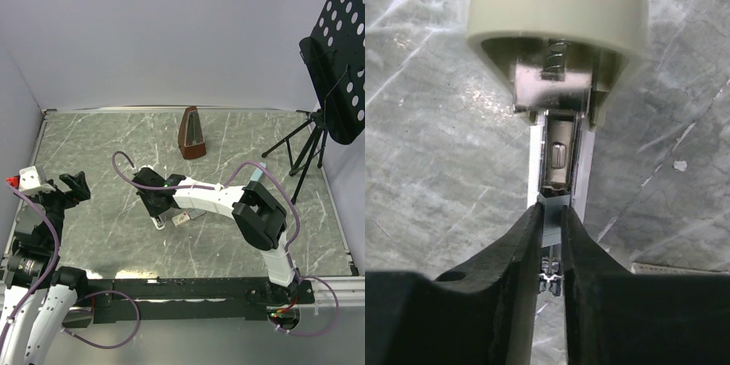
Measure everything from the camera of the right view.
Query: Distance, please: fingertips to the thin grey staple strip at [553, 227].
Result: Distance is 0.7 cm.
